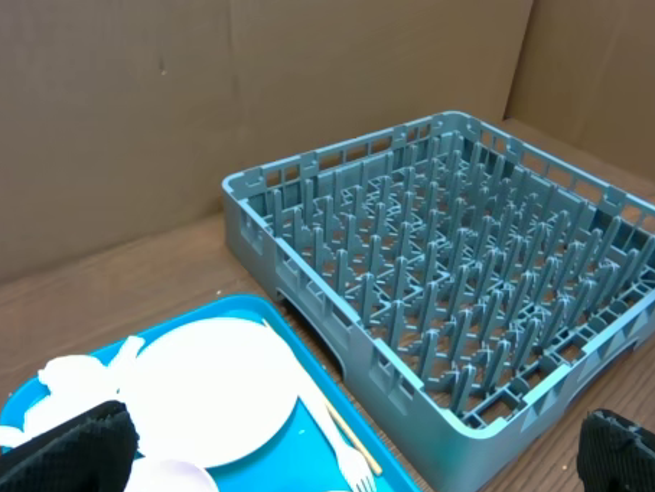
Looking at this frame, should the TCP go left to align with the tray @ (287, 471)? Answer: Yep.
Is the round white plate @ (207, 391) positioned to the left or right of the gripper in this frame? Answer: Going by the photo, left.
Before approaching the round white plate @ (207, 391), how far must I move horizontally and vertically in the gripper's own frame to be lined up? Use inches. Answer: It's 6 inches left and 11 inches down.
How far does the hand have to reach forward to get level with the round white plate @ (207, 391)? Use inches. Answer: Around 12 inches to go.
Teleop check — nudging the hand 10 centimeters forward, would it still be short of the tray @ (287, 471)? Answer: Yep.
